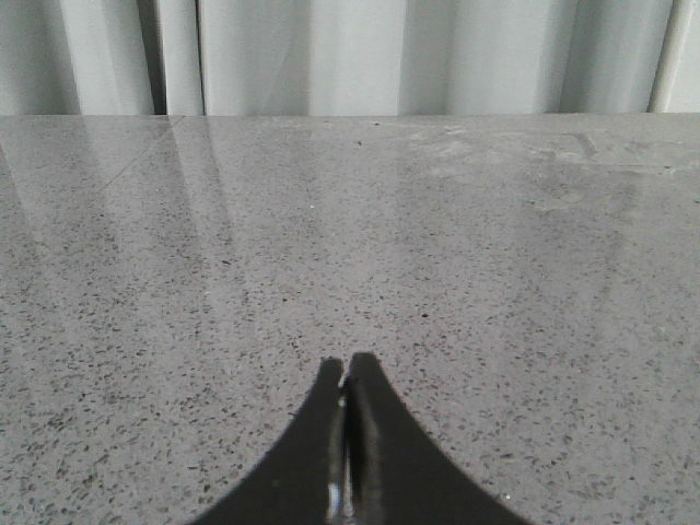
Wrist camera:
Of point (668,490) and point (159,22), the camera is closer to point (668,490).
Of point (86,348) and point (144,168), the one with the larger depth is point (144,168).
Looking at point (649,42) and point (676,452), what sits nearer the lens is point (676,452).
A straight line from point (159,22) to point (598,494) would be 61 centimeters long.
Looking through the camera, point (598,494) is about 18 centimeters away.
